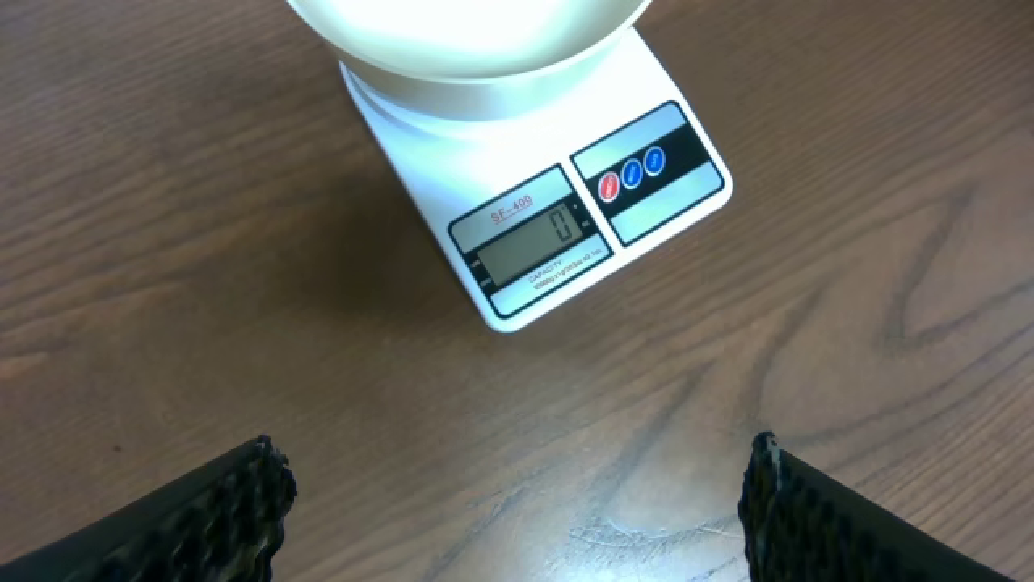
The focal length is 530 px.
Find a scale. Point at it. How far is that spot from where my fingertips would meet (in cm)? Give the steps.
Where the fingertips would meet: at (516, 477), depth ≈ 9.5 cm
Scale: at (554, 188), depth ≈ 26.7 cm
Forward = object depth - fingertip depth = 26.7 - 9.5 = 17.2 cm
Right of the fingertips ≈ 1.8 cm
Down from the fingertips ≈ -8.6 cm
Total distance = √(forward² + right² + down²) = √(17.2² + 1.8² + (-8.6)²) = 19.3 cm
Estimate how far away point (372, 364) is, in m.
0.265
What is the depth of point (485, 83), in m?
0.187
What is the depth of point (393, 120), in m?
0.264
